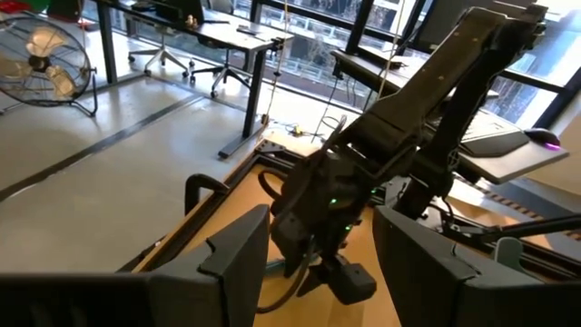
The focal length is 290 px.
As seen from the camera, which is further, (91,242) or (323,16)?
(323,16)

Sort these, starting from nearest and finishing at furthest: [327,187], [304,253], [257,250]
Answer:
1. [257,250]
2. [327,187]
3. [304,253]

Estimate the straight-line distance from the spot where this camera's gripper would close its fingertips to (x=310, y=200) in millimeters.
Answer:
203

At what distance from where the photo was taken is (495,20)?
1.151 feet

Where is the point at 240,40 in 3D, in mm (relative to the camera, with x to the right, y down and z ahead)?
(-329, -778, 1808)

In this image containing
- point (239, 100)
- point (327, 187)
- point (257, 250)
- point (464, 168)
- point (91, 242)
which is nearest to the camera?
point (257, 250)

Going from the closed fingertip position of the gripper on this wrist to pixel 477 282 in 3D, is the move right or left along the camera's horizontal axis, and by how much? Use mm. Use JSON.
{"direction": "right", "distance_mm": 26}

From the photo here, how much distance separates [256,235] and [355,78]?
3.743 feet

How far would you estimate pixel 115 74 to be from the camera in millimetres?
2649

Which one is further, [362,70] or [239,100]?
[239,100]

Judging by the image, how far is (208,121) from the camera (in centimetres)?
250.1

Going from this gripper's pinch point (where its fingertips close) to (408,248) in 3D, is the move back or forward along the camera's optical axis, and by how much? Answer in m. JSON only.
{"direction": "back", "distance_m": 0.031}

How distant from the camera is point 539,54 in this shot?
2.917 metres

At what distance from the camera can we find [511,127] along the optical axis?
1.100 meters

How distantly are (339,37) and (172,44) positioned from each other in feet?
6.492

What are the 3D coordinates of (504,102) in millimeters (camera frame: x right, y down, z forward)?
(2293, -699, 3160)

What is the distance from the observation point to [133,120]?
2262 mm

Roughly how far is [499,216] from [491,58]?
1.544 feet

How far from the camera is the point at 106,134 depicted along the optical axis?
2031mm

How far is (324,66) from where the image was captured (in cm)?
344.6

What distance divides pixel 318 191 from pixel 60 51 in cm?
243.8

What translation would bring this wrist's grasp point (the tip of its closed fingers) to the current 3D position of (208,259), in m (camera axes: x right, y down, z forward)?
(-0.029, 0.001, -0.045)

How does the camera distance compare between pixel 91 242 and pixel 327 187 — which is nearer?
pixel 327 187

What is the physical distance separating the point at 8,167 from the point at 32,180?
0.567 ft

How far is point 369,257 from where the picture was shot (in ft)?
1.748

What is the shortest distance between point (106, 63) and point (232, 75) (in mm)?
1157

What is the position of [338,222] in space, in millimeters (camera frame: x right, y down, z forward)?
(54, 67, 356)
